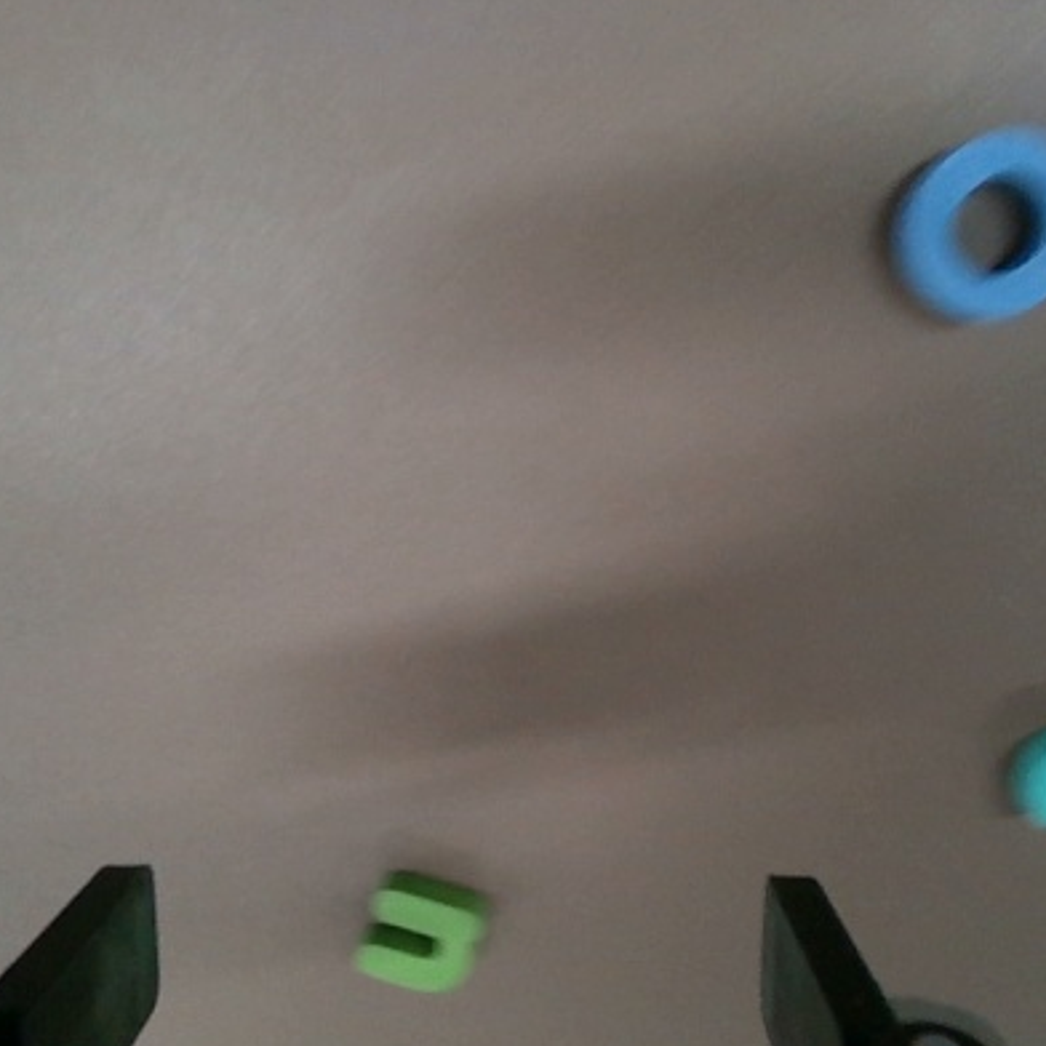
* **the small green letter physical width:** 26 millimeters.
* **viewer distance to the small green letter:** 233 millimeters.
